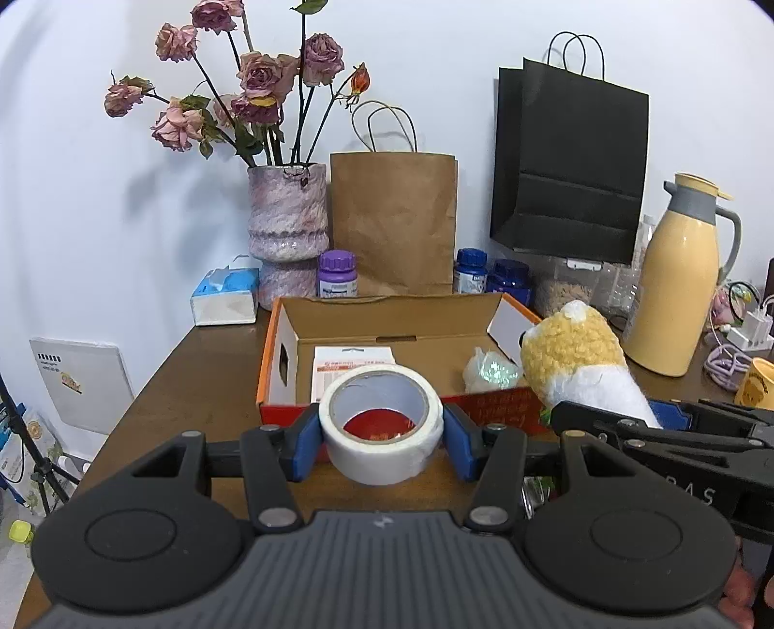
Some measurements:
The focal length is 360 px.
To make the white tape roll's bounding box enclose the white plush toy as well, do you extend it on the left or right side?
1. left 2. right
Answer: 2. right
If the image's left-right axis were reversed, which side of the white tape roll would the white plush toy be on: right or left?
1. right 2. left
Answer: 2. left
